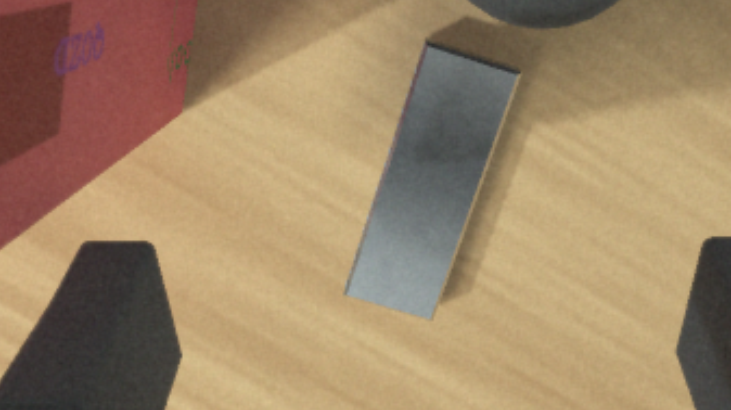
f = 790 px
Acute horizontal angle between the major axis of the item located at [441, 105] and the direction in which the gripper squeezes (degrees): 72 deg
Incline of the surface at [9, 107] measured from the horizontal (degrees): 90 deg
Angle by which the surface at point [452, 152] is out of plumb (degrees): 90 deg
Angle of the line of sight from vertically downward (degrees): 20 deg
